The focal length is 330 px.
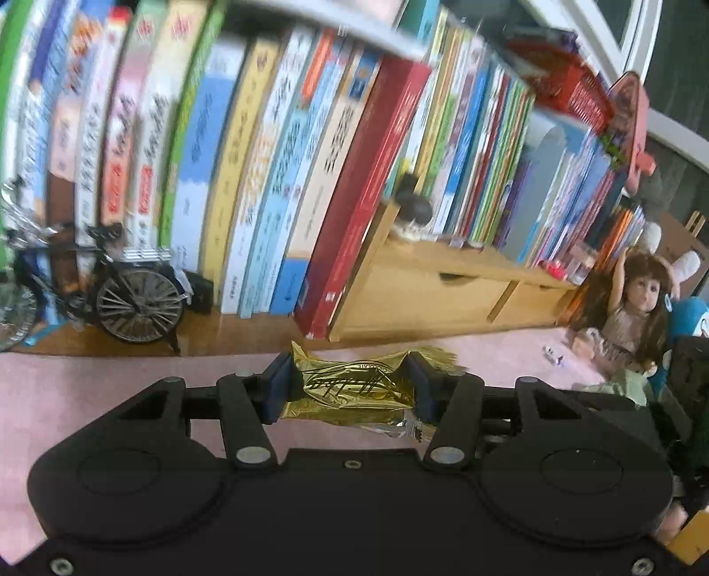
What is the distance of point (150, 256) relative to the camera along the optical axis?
0.585 feet

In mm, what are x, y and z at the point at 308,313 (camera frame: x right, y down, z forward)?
(-35, 27, 281)

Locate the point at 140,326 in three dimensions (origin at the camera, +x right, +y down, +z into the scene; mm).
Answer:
(-143, 32, 196)

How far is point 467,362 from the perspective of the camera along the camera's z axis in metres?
0.327

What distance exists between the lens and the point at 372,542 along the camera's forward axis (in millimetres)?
38

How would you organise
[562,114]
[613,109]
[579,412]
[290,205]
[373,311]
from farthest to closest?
[613,109] > [562,114] > [373,311] > [290,205] > [579,412]

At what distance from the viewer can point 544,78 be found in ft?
1.143

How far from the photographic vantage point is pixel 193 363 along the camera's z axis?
0.681 feet

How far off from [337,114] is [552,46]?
0.383 meters

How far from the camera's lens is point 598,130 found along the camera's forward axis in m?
0.417

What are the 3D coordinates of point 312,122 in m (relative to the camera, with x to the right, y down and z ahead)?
(-0.025, -0.107, 0.208)

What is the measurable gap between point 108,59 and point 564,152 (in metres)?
0.444

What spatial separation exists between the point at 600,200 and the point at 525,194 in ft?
0.810

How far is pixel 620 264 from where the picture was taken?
1.467ft

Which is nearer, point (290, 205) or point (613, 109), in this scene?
point (290, 205)

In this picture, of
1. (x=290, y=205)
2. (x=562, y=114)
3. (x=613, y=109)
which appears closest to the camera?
(x=290, y=205)

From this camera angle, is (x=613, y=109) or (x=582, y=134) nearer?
(x=582, y=134)

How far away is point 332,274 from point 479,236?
250 millimetres

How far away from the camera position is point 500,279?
37.8 centimetres

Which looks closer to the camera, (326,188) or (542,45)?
(326,188)

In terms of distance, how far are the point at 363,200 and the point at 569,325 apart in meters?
0.525

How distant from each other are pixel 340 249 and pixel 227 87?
5.54 inches

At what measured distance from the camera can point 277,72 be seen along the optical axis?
178 millimetres
